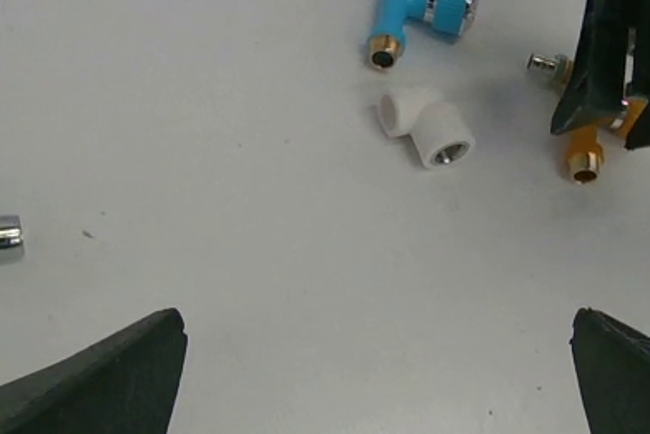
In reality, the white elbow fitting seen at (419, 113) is 3.6 centimetres wide.
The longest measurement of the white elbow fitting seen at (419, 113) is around 6.6 centimetres.
